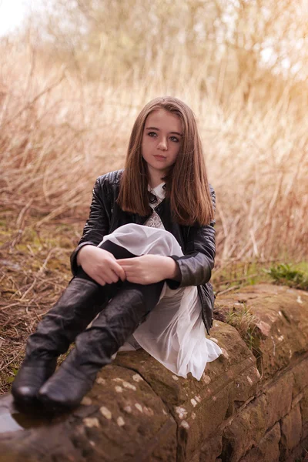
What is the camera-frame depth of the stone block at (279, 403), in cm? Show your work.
Opposite edges: (290, 370), (267, 428)
Actual size parallel to the image plane ≈ 31.9 cm
Apparent size = sqrt((290 - 267)^2 + (428 - 370)^2) = 62 px
Focal length ≈ 490 px
Distance = focal length * actual size / apparent size = 490 * 31.9 / 62 = 252.1 cm
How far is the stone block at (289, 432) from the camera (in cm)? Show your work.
Opposite edges: (298, 403), (280, 461)
Actual size parallel to the image plane ≈ 32.9 cm
Apparent size = sqrt((298 - 280)^2 + (461 - 403)^2) = 61 px
Distance = focal length * actual size / apparent size = 490 * 32.9 / 61 = 264.3 cm
